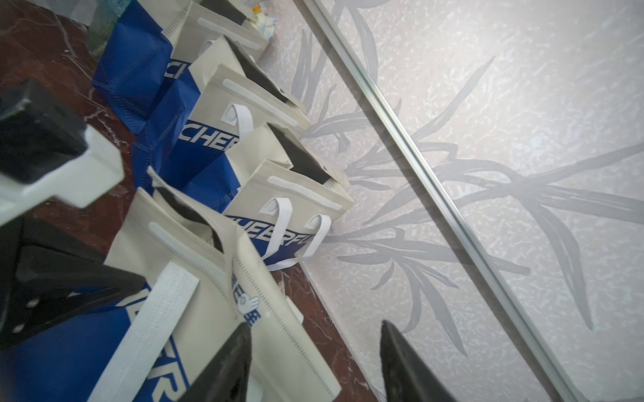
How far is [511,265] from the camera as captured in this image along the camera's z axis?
47.3cm

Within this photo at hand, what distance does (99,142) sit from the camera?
0.119 m

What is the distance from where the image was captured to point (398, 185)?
540 mm

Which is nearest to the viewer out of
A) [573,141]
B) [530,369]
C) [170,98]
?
[170,98]

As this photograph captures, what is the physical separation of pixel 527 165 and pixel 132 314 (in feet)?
2.097

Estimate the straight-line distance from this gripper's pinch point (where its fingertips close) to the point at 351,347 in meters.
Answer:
0.644

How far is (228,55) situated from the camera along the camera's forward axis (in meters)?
0.316

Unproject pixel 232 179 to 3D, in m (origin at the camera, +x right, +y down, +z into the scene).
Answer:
(-0.111, -0.029, 0.306)

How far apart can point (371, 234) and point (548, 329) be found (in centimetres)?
39.0

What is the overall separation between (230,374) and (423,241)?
54.6 centimetres

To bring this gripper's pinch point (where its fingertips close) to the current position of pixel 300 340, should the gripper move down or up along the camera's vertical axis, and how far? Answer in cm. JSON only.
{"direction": "down", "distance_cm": 3.4}

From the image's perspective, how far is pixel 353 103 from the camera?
55.3 centimetres

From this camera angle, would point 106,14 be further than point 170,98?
Yes

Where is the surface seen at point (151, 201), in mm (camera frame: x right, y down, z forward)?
(-111, -1, 153)

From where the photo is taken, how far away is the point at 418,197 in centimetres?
52.6

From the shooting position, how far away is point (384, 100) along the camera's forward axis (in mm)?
485

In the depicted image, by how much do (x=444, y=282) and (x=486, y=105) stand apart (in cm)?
36.8

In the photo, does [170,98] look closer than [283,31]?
Yes

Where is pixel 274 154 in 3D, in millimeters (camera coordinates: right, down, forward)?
(-49, -55, 281)

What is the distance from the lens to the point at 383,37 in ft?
1.657

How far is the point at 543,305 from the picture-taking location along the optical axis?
45.9cm

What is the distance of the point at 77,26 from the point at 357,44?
0.594 m

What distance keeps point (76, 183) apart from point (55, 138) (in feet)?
0.071

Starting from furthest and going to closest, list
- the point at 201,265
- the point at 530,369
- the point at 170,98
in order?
the point at 530,369, the point at 170,98, the point at 201,265

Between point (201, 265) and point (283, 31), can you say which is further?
point (283, 31)

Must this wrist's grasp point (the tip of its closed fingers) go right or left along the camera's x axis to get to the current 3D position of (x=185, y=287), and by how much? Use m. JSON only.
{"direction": "left", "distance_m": 0.097}

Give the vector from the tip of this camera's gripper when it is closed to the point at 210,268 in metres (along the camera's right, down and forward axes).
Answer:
(-0.076, -0.006, 0.068)
